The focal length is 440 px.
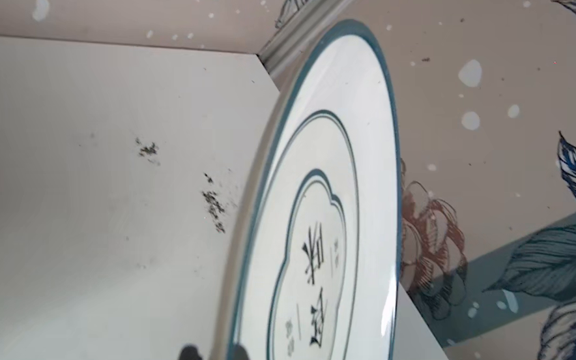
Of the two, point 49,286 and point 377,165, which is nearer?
point 377,165

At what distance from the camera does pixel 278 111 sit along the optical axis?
11.2 cm

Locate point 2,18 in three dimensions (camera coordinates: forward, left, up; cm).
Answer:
(37.5, 27.9, 14.7)

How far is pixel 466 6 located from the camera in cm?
63.8

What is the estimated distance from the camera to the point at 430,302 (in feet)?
2.464

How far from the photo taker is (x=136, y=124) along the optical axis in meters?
0.449

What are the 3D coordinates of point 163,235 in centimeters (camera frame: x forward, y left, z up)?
(40.8, 11.8, -4.7)

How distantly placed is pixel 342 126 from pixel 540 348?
63.4cm

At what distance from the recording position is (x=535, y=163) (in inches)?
25.04

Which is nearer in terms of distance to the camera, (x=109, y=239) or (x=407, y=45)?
(x=109, y=239)

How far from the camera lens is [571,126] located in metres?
0.608

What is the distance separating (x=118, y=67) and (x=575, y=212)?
1.918ft

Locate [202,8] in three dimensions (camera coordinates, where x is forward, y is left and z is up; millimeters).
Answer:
(573, 118, 222)

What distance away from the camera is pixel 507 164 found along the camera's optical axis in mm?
653

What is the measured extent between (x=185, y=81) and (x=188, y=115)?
0.058 meters

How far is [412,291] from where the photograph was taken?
761 millimetres

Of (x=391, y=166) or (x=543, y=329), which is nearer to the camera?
(x=391, y=166)

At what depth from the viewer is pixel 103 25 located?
0.476 metres

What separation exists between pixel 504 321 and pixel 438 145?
0.786 ft

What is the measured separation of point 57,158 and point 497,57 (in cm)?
56.7

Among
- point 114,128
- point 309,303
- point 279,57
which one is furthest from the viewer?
point 279,57

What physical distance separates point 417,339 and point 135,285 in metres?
0.421

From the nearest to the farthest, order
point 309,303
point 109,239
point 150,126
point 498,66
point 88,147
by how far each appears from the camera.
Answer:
point 309,303
point 109,239
point 88,147
point 150,126
point 498,66
